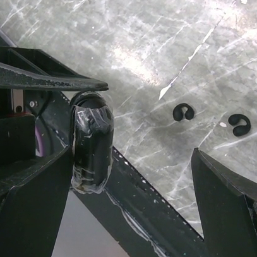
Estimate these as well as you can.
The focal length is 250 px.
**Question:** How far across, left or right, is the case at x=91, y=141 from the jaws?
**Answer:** 0.023 metres to the left

